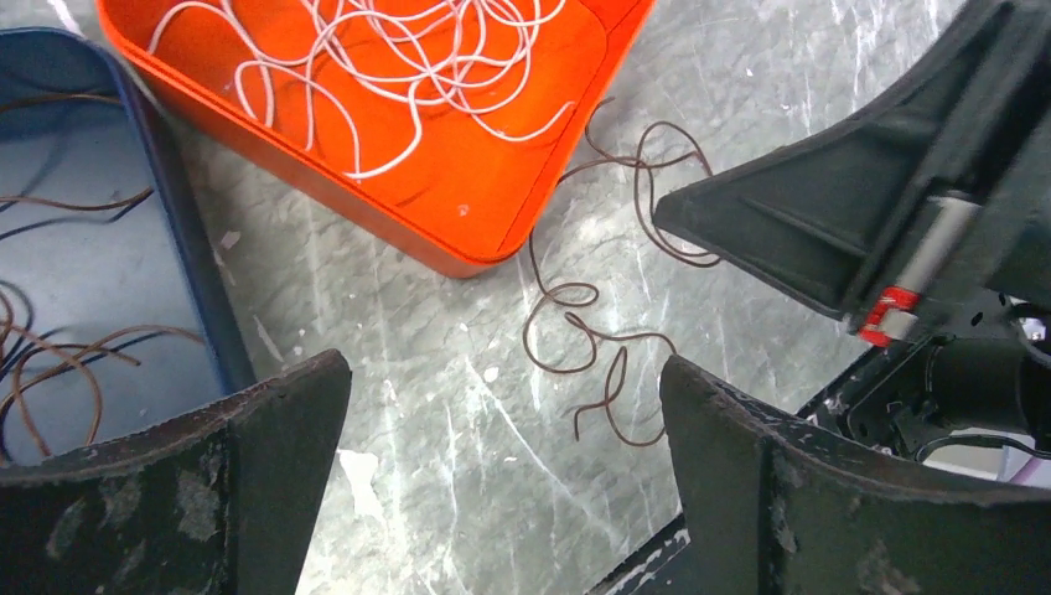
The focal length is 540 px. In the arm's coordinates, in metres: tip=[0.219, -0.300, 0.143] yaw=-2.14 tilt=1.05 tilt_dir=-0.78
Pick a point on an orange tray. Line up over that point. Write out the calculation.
Orange tray: pixel (454, 205)
Spot straight below the gripper: (422, 363)
Offset right in the picture: about 0.012 m
Offset up in the picture: about 0.083 m
Picture right, in the arm's axes = (cos(yaw), sin(yaw)) = (cos(-2.14), sin(-2.14)) = (-0.539, -0.842)
Picture up, in the arm's axes = (-sin(yaw), cos(yaw)) = (0.842, -0.539)
Move = offset right * picture right + offset up * picture up = 0.012 * (-0.539, -0.842) + 0.083 * (0.842, -0.539) = (0.063, -0.055) m
New position = tip + move = (0.219, -0.300) + (0.063, -0.055) = (0.282, -0.355) m
Length of the move = sqrt(0.063^2 + (-0.055)^2) = 0.084 m
Lined up before moving (within 0.02 m)? 0.084 >= 0.02, so no
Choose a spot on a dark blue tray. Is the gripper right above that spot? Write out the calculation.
Dark blue tray: pixel (107, 272)
Spot straight below the gripper: (422, 363)
Offset right in the picture: about -0.139 m
Offset up in the picture: about 0.037 m
Picture right, in the arm's axes = (cos(yaw), sin(yaw)) = (cos(-2.14), sin(-2.14)) = (-0.539, -0.842)
Picture up, in the arm's axes = (-sin(yaw), cos(yaw)) = (0.842, -0.539)
Move = offset right * picture right + offset up * picture up = -0.139 * (-0.539, -0.842) + 0.037 * (0.842, -0.539) = (0.106, 0.097) m
New position = tip + move = (0.219, -0.300) + (0.106, 0.097) = (0.325, -0.203) m
Length of the move = sqrt(0.106^2 + 0.097^2) = 0.144 m
Lined up (within 0.02 m)? 0.144 >= 0.02, so no
